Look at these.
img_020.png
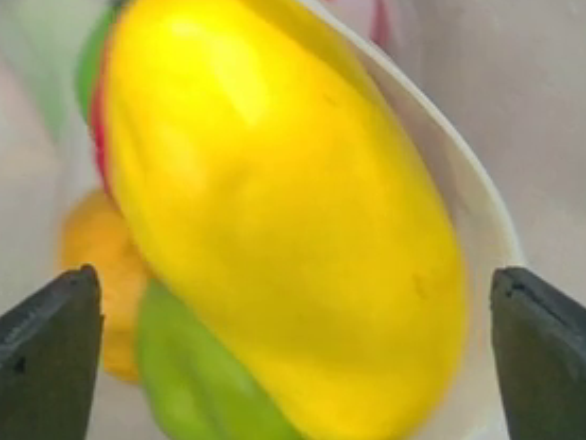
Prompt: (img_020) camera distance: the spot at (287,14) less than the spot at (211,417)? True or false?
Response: true

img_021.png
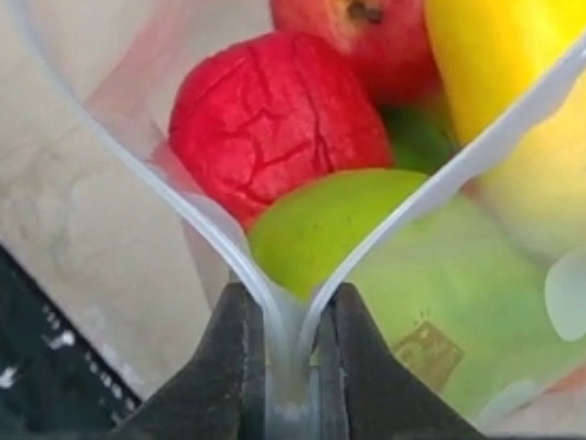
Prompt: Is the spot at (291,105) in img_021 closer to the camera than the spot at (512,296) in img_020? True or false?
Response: false

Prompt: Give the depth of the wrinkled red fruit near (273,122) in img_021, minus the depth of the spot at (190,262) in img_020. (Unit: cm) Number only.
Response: 6

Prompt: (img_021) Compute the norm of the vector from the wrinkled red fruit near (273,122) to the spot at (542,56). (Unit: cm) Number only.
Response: 7

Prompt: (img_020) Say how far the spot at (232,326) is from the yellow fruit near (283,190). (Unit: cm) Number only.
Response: 3

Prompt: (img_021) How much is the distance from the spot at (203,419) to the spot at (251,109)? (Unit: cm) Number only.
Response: 17

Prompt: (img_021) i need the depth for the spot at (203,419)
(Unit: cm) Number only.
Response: 9

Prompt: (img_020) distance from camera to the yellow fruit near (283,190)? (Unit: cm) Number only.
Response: 18

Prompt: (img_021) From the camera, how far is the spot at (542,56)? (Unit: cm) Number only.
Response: 22

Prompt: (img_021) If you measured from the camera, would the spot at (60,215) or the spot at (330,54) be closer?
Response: spot at (330,54)

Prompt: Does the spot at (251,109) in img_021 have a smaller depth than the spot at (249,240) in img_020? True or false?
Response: false

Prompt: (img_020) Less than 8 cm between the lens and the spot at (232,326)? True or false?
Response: false

